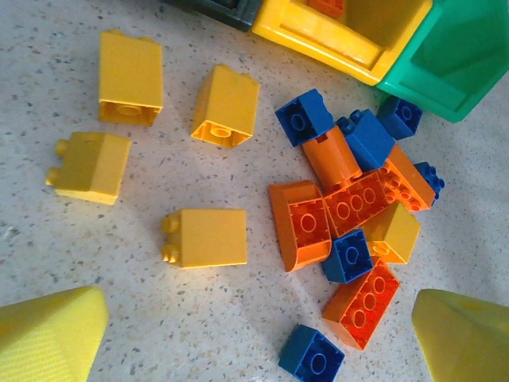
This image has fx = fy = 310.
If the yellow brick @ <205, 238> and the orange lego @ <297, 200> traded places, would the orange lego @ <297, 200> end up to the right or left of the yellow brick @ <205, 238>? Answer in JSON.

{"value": "left"}

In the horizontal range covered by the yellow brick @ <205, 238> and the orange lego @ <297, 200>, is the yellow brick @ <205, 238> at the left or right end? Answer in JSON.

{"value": "left"}

